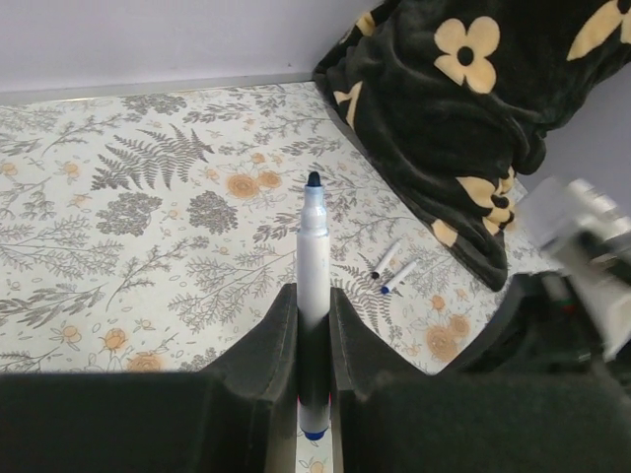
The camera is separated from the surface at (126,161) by 0.506 metres.
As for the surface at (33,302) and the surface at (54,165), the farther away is the surface at (54,165).
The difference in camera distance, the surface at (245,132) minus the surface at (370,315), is 0.102 metres.
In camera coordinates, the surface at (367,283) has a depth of 0.523 metres.
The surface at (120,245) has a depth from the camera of 0.444 metres.
